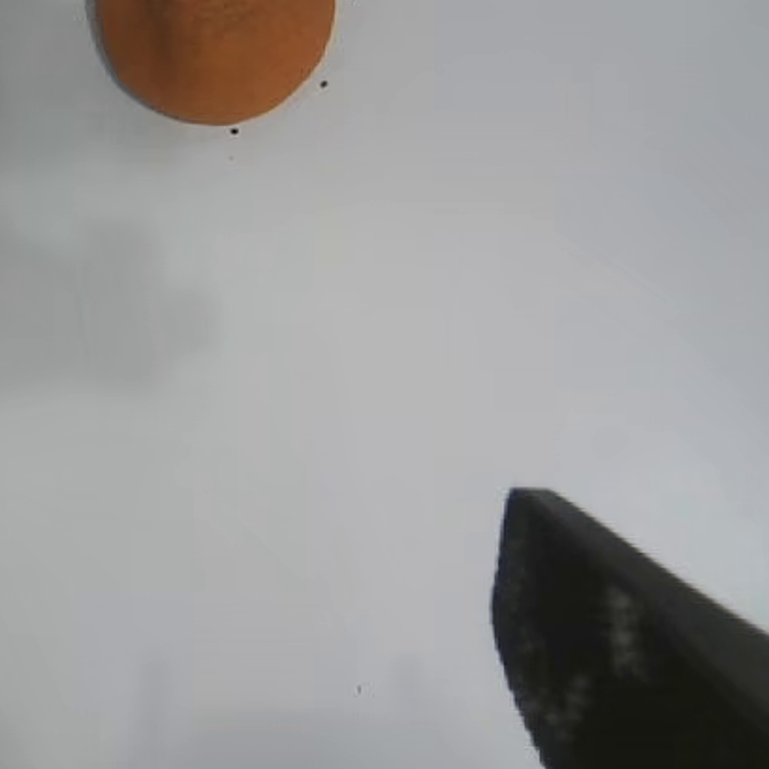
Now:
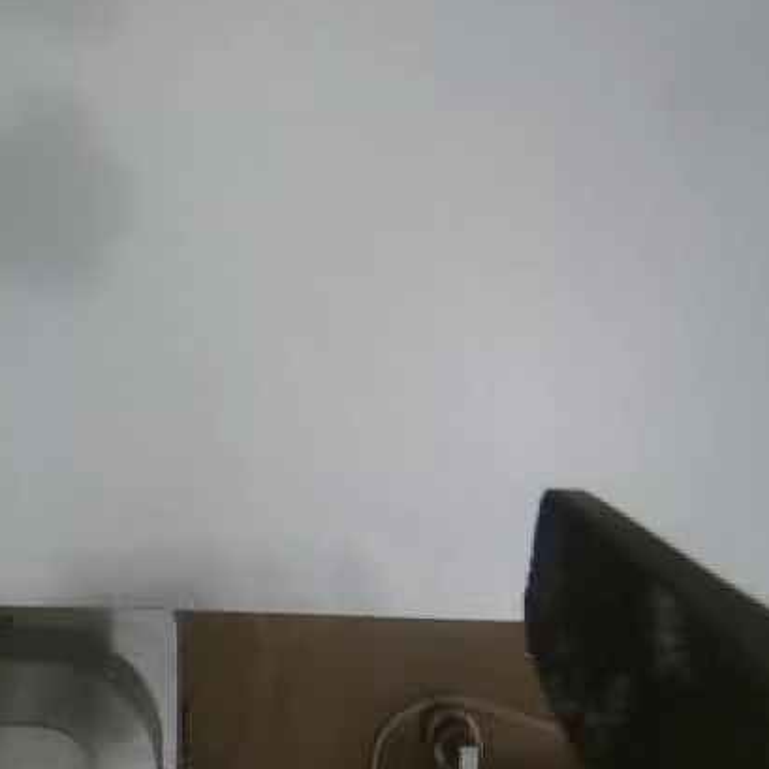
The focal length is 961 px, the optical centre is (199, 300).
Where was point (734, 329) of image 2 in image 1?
out of view
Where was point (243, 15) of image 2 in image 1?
[359, 243]
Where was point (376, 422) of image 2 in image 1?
hidden
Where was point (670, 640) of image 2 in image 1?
on the gripper
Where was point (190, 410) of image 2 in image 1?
[329, 667]
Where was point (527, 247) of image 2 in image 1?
[689, 488]
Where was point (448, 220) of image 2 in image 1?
[599, 462]
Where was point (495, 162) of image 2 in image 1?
[652, 395]
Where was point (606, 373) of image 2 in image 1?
out of view
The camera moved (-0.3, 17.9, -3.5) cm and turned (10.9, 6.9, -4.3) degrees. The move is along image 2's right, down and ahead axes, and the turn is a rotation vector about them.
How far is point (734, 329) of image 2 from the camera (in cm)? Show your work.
Match in image 1: out of view, so can't triangulate
Depth ≈ 40.9 cm
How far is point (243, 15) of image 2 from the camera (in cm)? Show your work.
Match in image 1: (359, 243)
Lens distortion: small
With the camera's turn undone = (359, 243) rotated by (-10.9, -6.9, 4.3) degrees = (239, 434)
Parallax in y = 434 - 15 = 419 px
Pixels from centre = 434 - 300 = 134 px
Depth = (focal length · move down - pixels from centre · move ahead) / parallax = (961 · 17.9 - 134 · (-3.5)) / 419 = (17201.9 - (-469)) / 419 = 17670.9 / 419 = 42.2 cm
